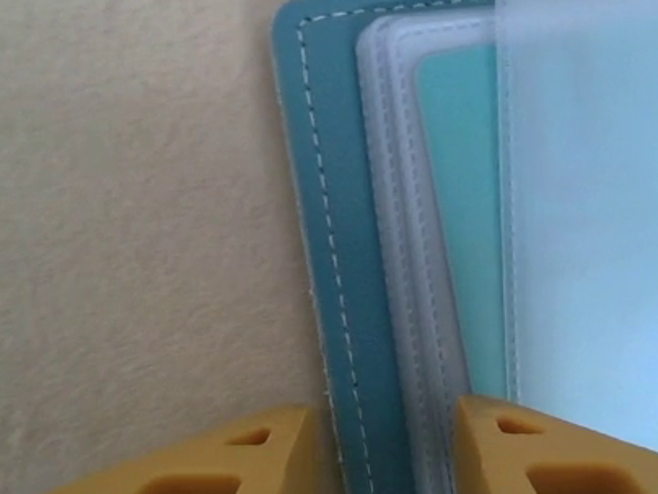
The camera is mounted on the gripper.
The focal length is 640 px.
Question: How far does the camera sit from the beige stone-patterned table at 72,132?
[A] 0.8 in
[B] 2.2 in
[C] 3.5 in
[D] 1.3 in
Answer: C

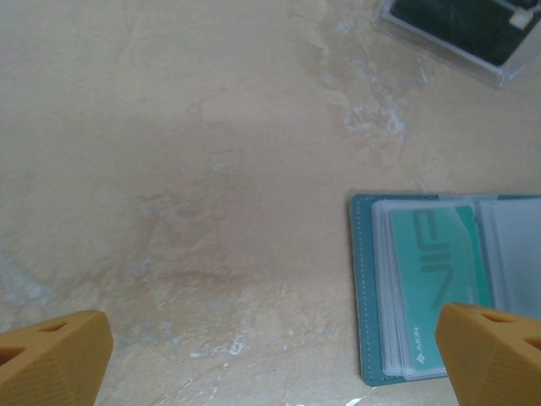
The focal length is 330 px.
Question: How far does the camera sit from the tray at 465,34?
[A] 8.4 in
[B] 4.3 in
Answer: A

